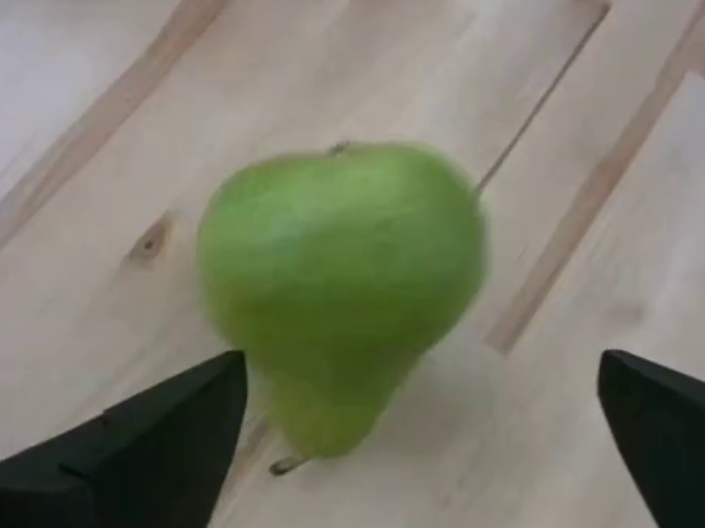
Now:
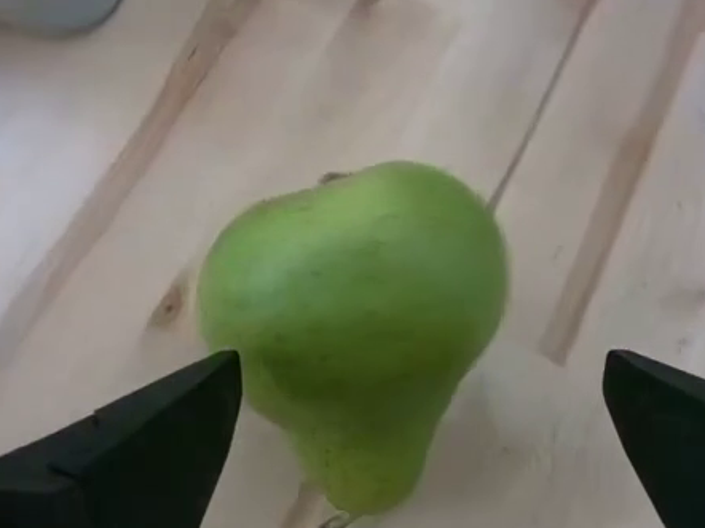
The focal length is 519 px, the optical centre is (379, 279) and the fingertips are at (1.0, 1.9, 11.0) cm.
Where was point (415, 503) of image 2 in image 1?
[362, 454]
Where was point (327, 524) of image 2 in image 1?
[279, 463]
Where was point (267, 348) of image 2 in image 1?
[259, 301]
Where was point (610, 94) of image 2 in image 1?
[598, 113]
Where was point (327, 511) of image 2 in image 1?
[281, 449]
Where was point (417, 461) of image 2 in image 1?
[370, 420]
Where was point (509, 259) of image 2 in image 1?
[489, 254]
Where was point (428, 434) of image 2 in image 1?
[381, 400]
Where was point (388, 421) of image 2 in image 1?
[352, 385]
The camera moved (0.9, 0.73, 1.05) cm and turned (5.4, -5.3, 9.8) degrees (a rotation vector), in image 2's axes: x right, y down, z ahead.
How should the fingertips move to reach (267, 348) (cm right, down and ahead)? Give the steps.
In image 1: (259, 301)
Lens distortion: small
Corrected for the turn = (259, 301) rotated by (-5.4, 5.3, -9.8) degrees = (317, 365)
Parallax in x = 317 - 267 = 50 px
Pixels from centre = 317 - 379 = -62 px
Depth = (focal length * move right - pixels from centre * move ahead) / parallax = (519 * 0.9 - (-62) * 1.05) / 50 = (467.1 - (-65.1)) / 50 = 532.2 / 50 = 10.6 cm
Right of the camera = (x - centre x) * depth / focal length = (267 - 379) * 10.6 / 519 = -2.3 cm
Down from the camera = (y - centre y) * depth / focal length = (348 - 279) * 10.6 / 519 = 1.4 cm
Offset = (right, down, depth) - fingertips = (-2.3, 1.4, 10.6) - (1.0, 1.9, 11.0) = (-3.3, -0.5, -0.4) cm
If I closed now, would that point be between the fingertips? maybe
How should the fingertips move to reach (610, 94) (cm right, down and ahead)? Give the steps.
In image 1: (598, 113)
Lens distortion: small
Corrected for the turn = (598, 113) rotated by (-5.4, 5.3, -9.8) degrees = (621, 121)
Parallax in y = 121 - 94 = 27 px
Pixels from centre = 121 - 279 = -158 px
Depth = (focal length * move down - pixels from centre * move ahead) / parallax = (519 * 0.73 - (-158) * 1.05) / 27 = (378.87 - (-165.9)) / 27 = 544.77 / 27 = 20.2 cm
Right of the camera = (x - centre x) * depth / focal length = (610 - 379) * 20.2 / 519 = 9.0 cm
Down from the camera = (y - centre y) * depth / focal length = (94 - 279) * 20.2 / 519 = -7.2 cm
Offset = (right, down, depth) - fingertips = (9.0, -7.2, 20.2) - (1.0, 1.9, 11.0) = (8.0, -9.1, 9.2) cm
If I closed now, would that point be between the fingertips? no
